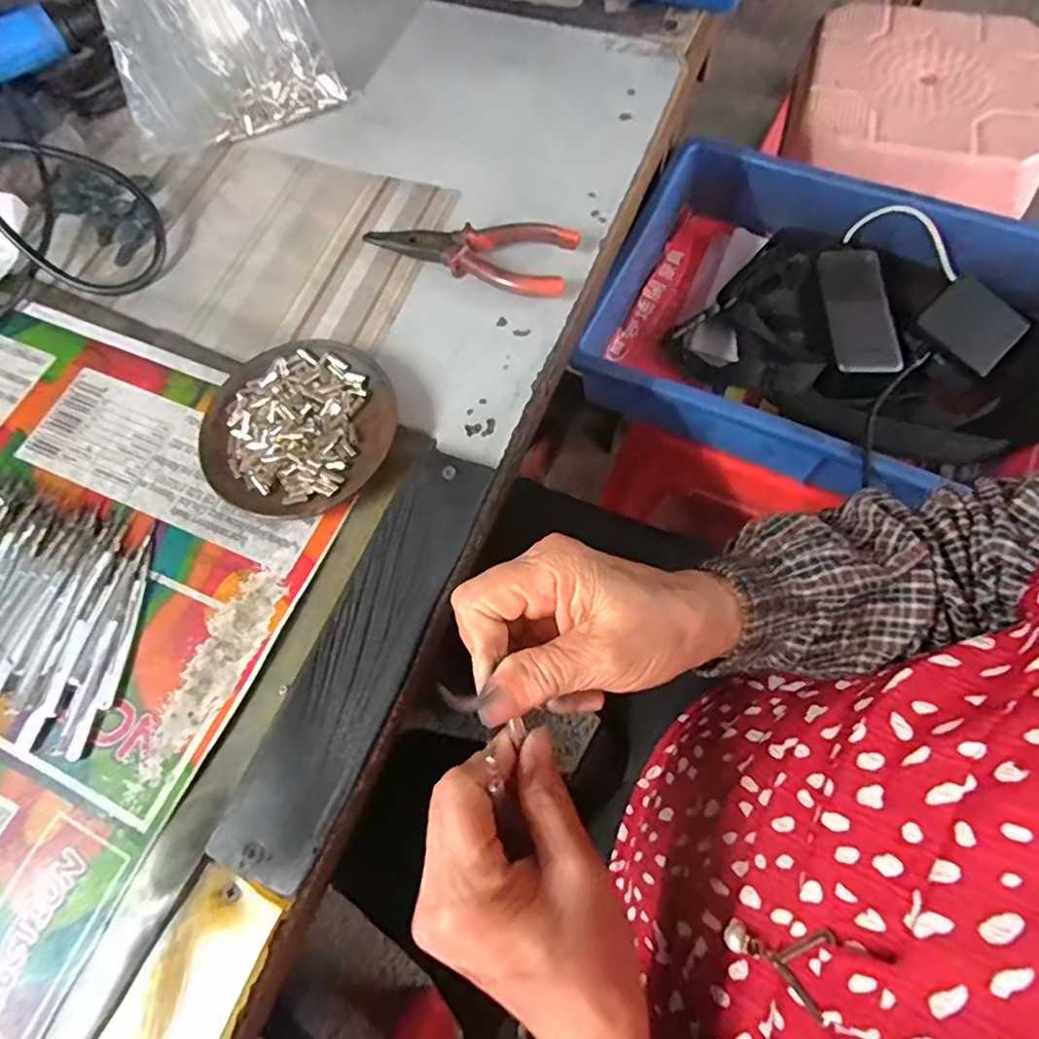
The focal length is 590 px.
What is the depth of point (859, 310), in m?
0.514
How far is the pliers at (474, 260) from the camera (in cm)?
40.8
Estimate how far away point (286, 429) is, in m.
0.347
